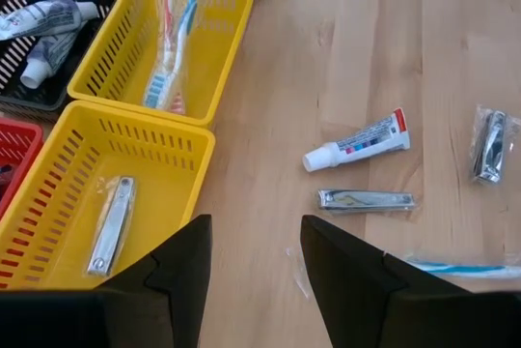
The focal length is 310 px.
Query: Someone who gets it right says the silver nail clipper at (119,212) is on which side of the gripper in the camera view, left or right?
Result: left
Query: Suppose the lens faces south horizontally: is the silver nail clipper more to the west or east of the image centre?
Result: east
